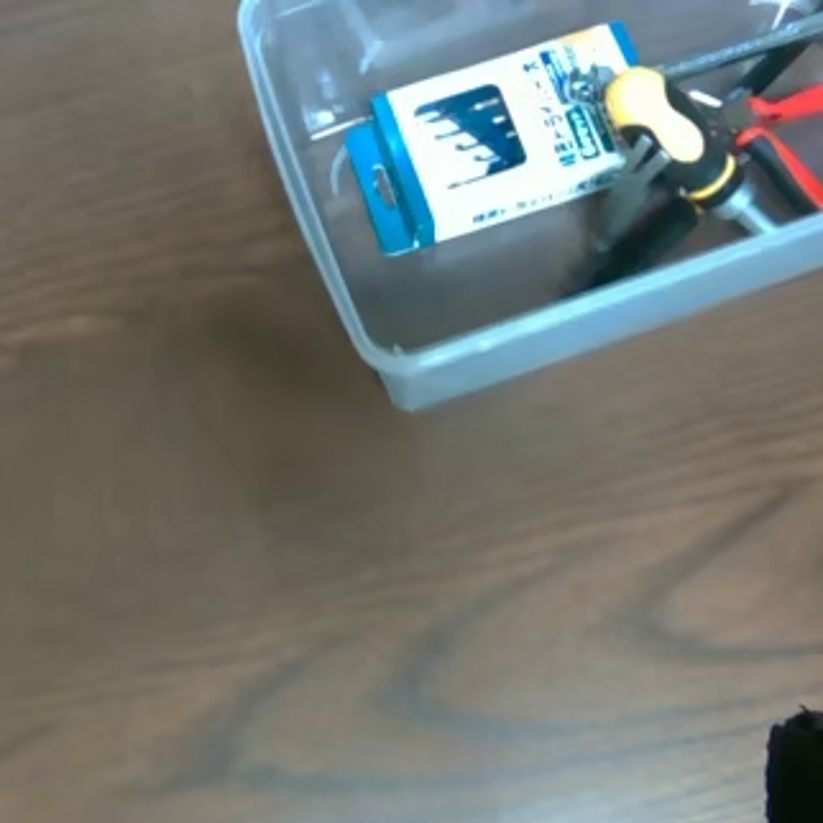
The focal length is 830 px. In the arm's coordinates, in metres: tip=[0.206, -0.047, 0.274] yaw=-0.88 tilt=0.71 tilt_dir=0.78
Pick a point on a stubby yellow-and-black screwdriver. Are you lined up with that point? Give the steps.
Stubby yellow-and-black screwdriver: at (650, 106)
Where the gripper would land if it went straight down: (402, 697)
Error right in the image ≈ 0.108 m
Error up in the image ≈ 0.242 m
Image right, in the arm's axes = (cos(yaw), sin(yaw)) = (cos(-0.88), sin(-0.88)) = (0.637, -0.771)
Image up, in the arm's axes = (-sin(yaw), cos(yaw)) = (0.771, 0.637)
Move = error right · image right + error up · image up = 0.108 · (0.637, -0.771) + 0.242 · (0.771, 0.637) = (0.255, 0.071) m
Goal = tip + move = (0.206, -0.047) + (0.255, 0.071) = (0.461, 0.024) m
Distance to move = √(0.255² + 0.071²) = 0.265 m
Lined up (within 0.02 m)? 0.265 ≥ 0.02, so no
